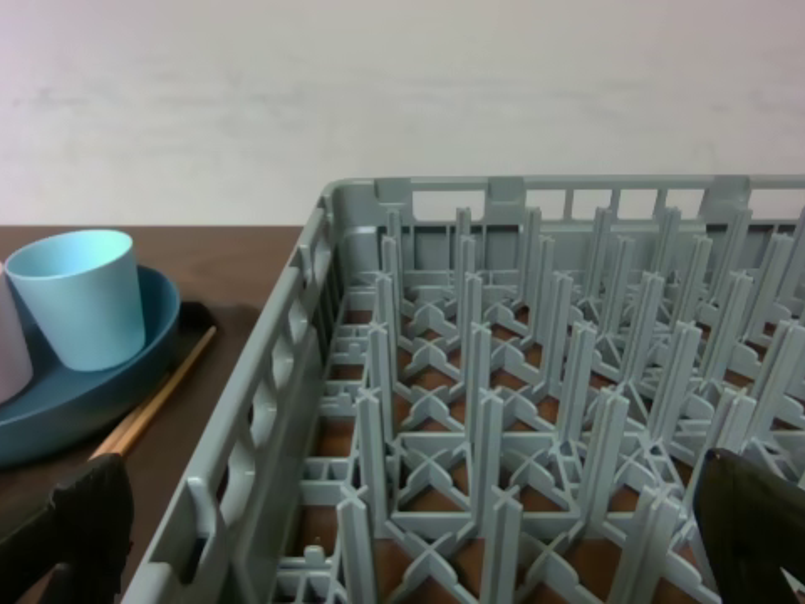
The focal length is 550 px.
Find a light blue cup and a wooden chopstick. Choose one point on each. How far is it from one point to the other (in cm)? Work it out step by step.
Light blue cup: pixel (98, 291), depth ≈ 34.6 cm
Wooden chopstick: pixel (135, 421), depth ≈ 33.6 cm
Offset in the image plane ≈ 8.6 cm
Depth offset = 34.6 − 33.6 = 1.0 cm
Total distance = √(offset in the image plane² + depth offset²) = √(8.6² + 1.0²) = 8.7 cm
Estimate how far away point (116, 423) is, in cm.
34.3
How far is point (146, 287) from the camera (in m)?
0.407
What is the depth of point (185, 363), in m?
0.393
